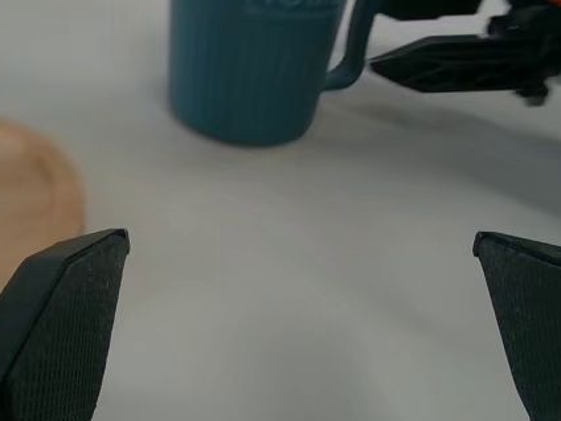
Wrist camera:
Prompt: Which one is deeper in the image, the point at 380,123 or the point at 32,397?
Response: Looks like the point at 380,123.

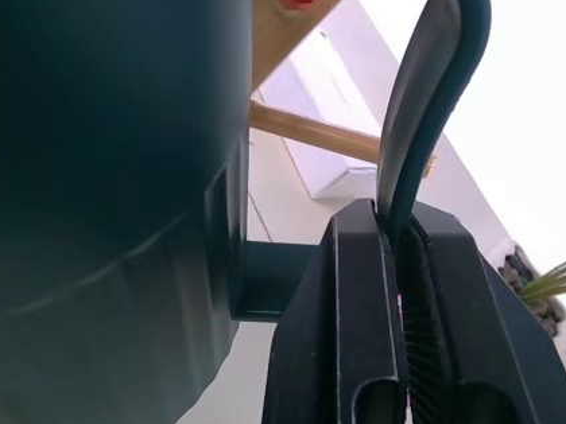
Prompt: Which one is deeper in the image, the point at 460,24 or the point at 283,181?
Response: Looks like the point at 283,181.

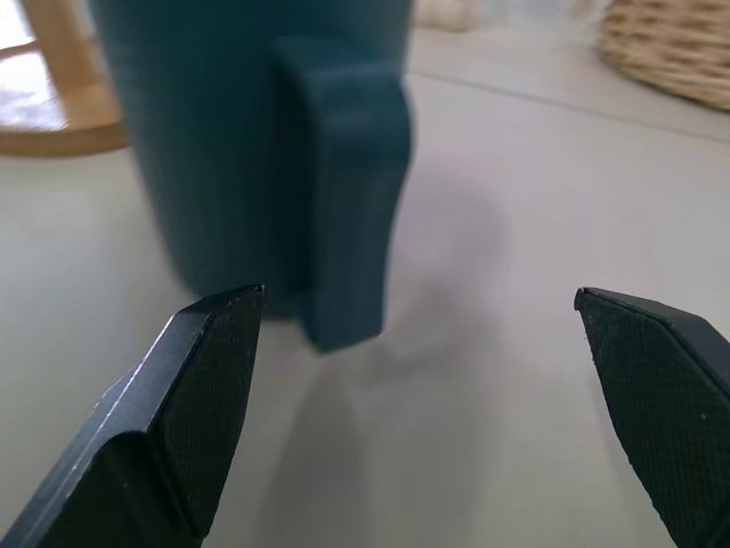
Prompt: Which one is deeper in the image, the point at 469,295 or the point at 647,18?
Response: Looks like the point at 647,18.

